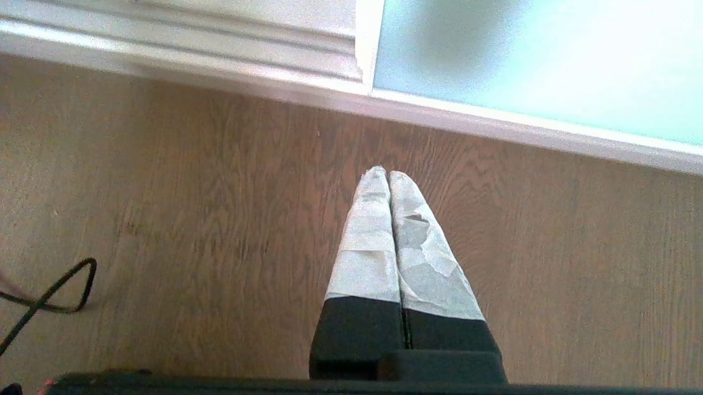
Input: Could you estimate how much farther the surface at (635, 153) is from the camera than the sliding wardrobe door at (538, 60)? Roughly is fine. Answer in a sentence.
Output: It's 0.20 m deeper.
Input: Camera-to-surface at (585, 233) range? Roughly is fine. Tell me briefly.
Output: 0.64 m, roughly.
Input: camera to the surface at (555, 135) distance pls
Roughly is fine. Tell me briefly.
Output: 0.60 m from the camera.
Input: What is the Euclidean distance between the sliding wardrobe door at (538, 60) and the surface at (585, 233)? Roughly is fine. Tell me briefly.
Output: Around 0.37 m, point to point.
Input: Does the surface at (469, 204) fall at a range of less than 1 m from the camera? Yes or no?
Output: Yes
